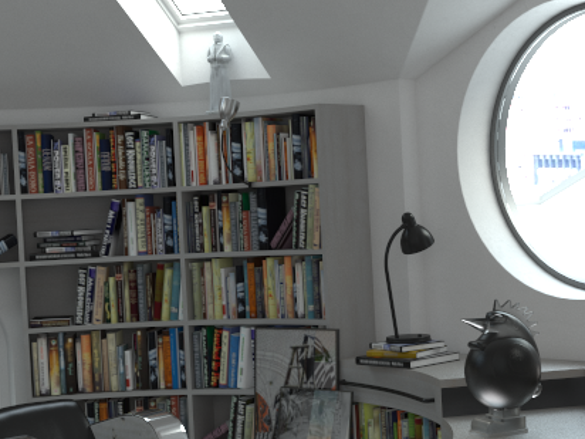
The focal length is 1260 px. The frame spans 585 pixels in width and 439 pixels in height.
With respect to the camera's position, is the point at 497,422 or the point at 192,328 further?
the point at 192,328

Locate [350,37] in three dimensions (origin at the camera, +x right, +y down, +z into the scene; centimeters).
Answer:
(30, -94, 652)

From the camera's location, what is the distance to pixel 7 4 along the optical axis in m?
6.84

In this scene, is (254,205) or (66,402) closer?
(66,402)

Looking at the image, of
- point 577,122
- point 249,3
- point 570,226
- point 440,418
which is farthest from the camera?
point 577,122

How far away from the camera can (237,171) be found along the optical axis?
7079 mm

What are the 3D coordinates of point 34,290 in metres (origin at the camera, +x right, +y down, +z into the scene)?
(-1.51, 0.42, 7.57)

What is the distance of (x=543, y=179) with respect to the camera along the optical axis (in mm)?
36038

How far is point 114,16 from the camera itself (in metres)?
6.94

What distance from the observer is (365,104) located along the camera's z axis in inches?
272

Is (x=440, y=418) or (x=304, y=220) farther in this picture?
(x=304, y=220)

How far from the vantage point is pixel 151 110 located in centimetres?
760

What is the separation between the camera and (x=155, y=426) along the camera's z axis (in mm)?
5376

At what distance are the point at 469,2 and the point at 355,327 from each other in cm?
188

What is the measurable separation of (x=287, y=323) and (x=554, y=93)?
30.4m

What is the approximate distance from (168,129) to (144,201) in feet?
1.43

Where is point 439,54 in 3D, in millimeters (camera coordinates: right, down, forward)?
(771, -864, 6567)

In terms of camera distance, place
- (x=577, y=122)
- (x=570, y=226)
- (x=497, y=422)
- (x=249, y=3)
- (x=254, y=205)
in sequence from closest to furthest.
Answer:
(x=497, y=422) → (x=249, y=3) → (x=254, y=205) → (x=570, y=226) → (x=577, y=122)

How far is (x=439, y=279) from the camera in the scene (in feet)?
22.0

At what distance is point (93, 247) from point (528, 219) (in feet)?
64.9

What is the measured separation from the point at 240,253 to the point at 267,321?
1.35 ft

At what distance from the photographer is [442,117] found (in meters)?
6.65

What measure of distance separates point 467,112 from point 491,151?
29cm
